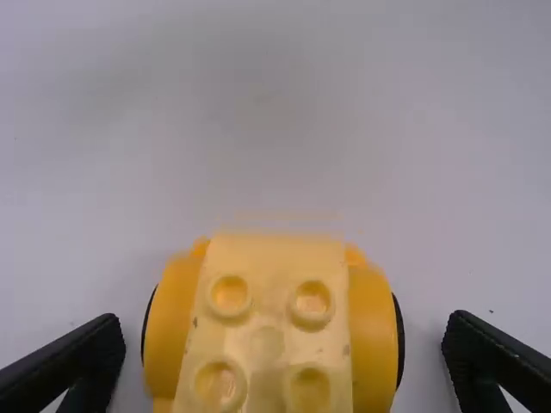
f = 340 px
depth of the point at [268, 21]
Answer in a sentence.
The distance between the lens and the point at [268, 21] is 196 millimeters.
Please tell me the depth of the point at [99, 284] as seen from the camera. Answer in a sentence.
The point at [99, 284] is at a depth of 109 millimeters.
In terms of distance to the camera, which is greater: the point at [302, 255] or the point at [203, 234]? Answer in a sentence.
Between the point at [302, 255] and the point at [203, 234], the greater distance from the camera belongs to the point at [203, 234].
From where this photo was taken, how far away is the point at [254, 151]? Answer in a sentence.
The point at [254, 151] sits 141 millimeters from the camera.
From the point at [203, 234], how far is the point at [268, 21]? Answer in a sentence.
The real-world distance between the point at [203, 234] and the point at [268, 21] is approximately 143 millimeters.
